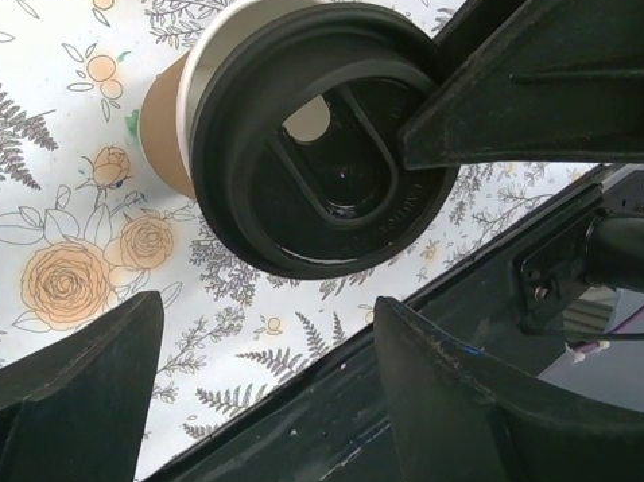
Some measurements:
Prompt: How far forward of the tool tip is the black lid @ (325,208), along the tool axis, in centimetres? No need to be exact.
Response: 3

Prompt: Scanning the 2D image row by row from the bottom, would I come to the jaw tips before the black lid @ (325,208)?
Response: yes

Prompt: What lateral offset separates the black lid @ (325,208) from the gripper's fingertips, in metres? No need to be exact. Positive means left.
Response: -0.02

